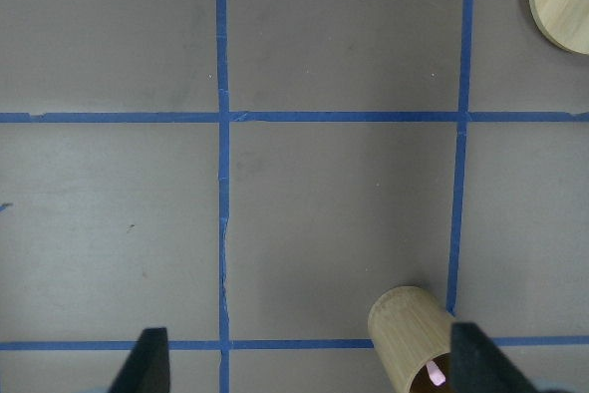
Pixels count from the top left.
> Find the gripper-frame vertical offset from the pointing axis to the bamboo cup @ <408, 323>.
You'd move 10.5 cm down.
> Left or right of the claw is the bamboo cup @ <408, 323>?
Right, as far as I can tell.
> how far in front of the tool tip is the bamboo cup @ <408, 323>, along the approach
24.6 cm or so.
